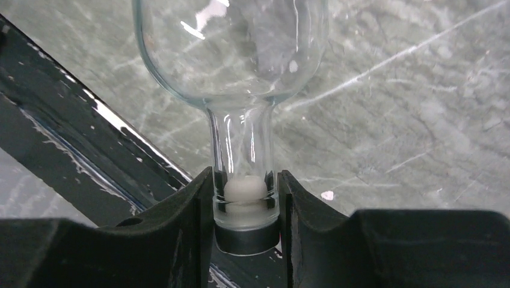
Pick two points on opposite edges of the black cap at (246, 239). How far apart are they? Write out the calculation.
Actual size ≈ 2.8 cm
Endpoints: (216, 241), (279, 237)
Size in pixels = sqrt((279 - 216)^2 + (241 - 237)^2) = 63 px
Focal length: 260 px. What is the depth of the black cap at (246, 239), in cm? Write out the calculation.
Depth = focal length * actual size / size in pixels = 260 * 2.8 / 63 = 11.6 cm
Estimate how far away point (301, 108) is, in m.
0.205
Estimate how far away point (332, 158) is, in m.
0.211
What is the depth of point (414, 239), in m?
0.032
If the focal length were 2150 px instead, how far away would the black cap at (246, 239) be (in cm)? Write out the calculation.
Depth = focal length * actual size / size in pixels = 2150 * 2.8 / 63 = 95.6 cm
